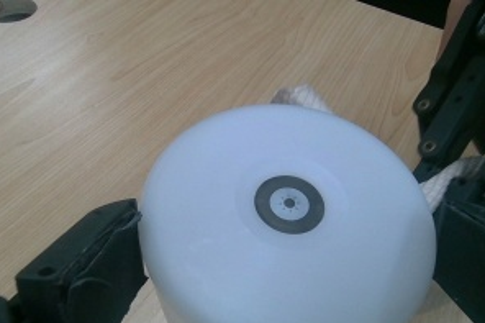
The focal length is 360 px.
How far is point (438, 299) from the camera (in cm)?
21.5
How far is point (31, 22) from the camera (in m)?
0.34
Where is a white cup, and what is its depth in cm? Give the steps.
Location: (289, 227)
Opposite edges: (157, 290), (421, 196)
Span in pixels = √((421 - 157)² + (290 - 196)²) = 280 px
Physical span ≈ 6.8 cm
Depth = focal length · physical span / span in pixels = 360 · 6.8 / 280 = 8.7 cm
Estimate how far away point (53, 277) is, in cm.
6.0
